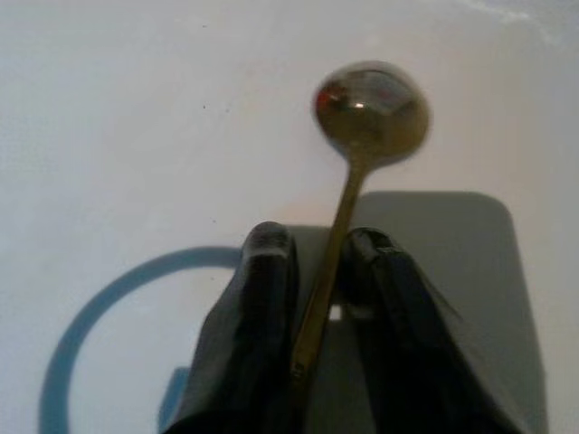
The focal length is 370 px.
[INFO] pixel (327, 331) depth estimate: 9.3 cm
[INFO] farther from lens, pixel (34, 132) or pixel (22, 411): Pixel (34, 132)
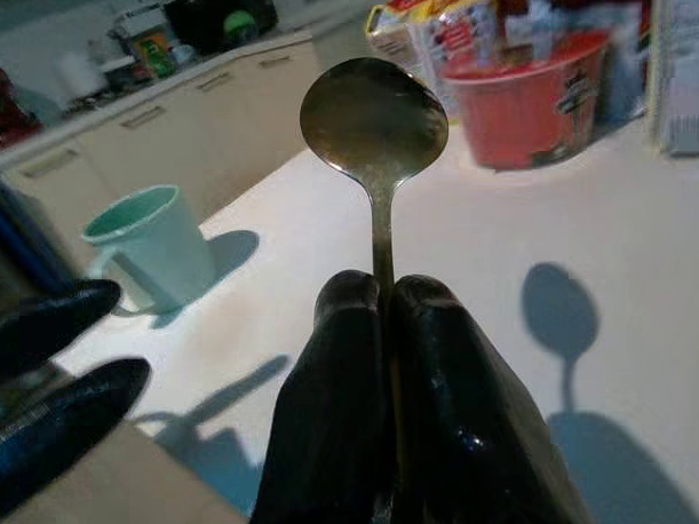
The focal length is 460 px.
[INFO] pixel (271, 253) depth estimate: 39.5 cm
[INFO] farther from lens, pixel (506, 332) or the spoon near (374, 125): Pixel (506, 332)
